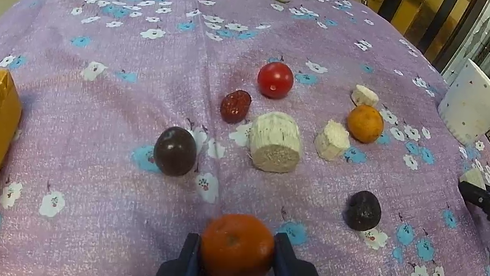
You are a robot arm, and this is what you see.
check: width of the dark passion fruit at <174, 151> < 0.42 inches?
nope
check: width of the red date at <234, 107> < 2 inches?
yep
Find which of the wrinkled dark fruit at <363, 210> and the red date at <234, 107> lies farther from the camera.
The more distant is the red date.
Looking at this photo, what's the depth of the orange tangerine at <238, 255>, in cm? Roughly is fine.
The orange tangerine at <238, 255> sits about 10 centimetres away.
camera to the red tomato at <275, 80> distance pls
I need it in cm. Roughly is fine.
About 18 centimetres from the camera.
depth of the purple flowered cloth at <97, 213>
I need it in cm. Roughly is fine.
Depth: 12 centimetres.
